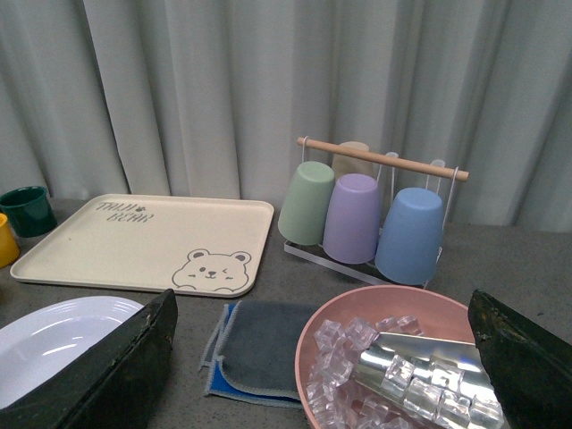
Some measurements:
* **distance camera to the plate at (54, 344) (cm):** 41.6
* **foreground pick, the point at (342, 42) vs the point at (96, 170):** point at (342, 42)
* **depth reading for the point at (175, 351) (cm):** 42.4
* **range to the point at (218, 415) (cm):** 35.6
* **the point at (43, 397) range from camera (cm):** 6.2
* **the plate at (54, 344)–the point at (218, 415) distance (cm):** 22.0
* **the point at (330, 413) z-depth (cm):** 29.3
